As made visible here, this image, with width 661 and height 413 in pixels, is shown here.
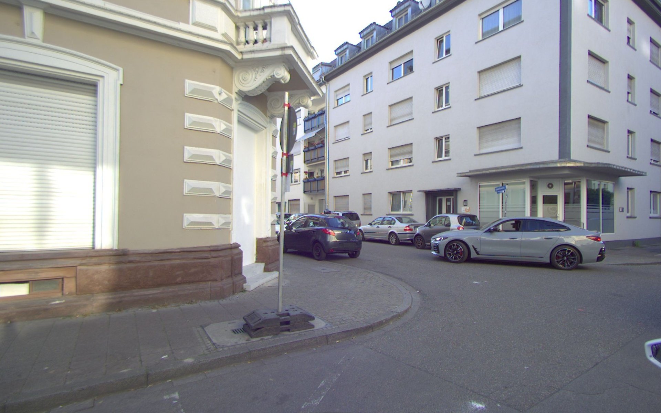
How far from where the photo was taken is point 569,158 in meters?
13.9

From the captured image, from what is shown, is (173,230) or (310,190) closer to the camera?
(173,230)

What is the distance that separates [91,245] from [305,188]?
1065 inches

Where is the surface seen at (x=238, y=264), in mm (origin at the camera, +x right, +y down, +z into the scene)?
(-2051, 1165, 7348)

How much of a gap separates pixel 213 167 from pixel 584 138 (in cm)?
1632

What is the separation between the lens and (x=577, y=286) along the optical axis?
7.00m

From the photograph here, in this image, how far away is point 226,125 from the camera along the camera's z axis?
620cm

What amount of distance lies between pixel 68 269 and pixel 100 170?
1.42 meters

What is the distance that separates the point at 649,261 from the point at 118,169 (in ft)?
50.3

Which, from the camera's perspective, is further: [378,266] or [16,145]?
[378,266]

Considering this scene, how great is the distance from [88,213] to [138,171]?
0.96 meters

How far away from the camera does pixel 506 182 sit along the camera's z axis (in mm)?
15765

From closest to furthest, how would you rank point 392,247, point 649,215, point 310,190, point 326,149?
point 392,247 → point 649,215 → point 326,149 → point 310,190

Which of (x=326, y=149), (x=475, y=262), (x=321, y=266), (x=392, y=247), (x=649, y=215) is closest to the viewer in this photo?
(x=321, y=266)

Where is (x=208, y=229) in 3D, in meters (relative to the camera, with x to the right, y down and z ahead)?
(-2.16, 0.34, 5.85)

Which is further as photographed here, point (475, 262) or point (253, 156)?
point (475, 262)

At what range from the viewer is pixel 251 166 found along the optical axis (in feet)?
26.0

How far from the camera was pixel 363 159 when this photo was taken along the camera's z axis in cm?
2566

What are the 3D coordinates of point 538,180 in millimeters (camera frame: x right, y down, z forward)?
(9347, -1228, 15416)

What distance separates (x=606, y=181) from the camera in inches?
645

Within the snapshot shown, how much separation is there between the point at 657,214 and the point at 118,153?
26943 millimetres

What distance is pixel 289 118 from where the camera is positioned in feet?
14.5

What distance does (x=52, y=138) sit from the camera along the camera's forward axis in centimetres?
494
